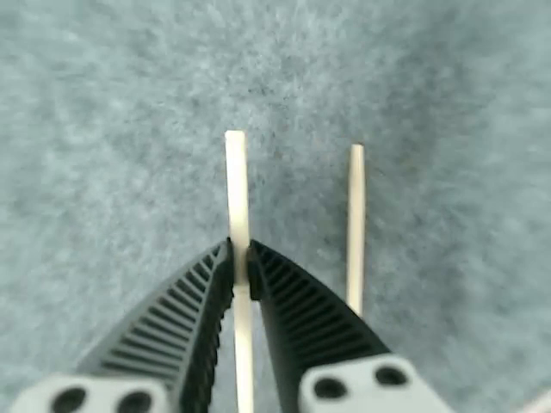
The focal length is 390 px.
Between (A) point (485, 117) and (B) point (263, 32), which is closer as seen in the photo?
(B) point (263, 32)

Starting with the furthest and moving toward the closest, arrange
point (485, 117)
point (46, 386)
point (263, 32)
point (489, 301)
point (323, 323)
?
point (489, 301)
point (485, 117)
point (263, 32)
point (323, 323)
point (46, 386)

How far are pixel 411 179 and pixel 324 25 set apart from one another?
6.7 centimetres

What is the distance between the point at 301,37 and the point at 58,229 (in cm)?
11.1

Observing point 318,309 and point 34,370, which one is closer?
point 318,309

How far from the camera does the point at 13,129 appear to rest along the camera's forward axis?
0.427ft

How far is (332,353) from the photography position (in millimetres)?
86

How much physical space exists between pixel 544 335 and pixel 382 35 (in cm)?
16.6

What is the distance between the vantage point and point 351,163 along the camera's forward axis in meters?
0.150

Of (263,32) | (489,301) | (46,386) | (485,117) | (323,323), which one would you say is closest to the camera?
(46,386)

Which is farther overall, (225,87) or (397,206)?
(397,206)

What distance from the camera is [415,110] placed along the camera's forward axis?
147 millimetres

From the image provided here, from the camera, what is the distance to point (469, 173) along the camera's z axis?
6.27 inches

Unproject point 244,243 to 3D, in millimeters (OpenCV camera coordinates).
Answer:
(-11, 12, 134)

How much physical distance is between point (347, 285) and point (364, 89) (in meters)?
0.080

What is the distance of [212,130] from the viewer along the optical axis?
0.139m

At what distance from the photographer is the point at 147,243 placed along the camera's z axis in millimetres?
149

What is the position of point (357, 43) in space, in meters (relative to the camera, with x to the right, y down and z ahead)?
(0.029, -0.058, 0.137)

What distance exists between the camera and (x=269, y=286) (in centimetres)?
10.9

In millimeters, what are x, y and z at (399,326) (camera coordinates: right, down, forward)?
(57, 54, 178)

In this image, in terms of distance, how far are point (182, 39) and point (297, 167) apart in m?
0.059

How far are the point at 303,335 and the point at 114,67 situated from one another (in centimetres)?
10.3

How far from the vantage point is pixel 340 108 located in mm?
143
